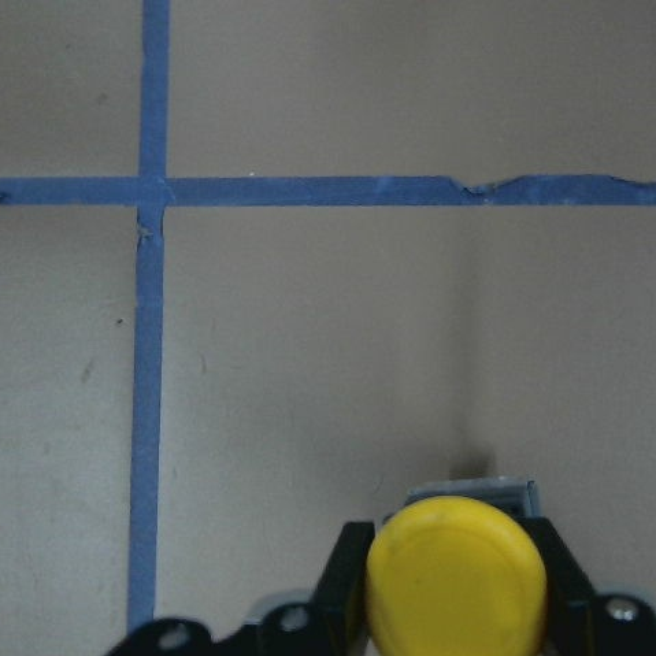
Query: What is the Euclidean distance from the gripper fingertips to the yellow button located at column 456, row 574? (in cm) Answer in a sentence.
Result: The yellow button located at column 456, row 574 is located 3 centimeters from the end effector's fingertips.
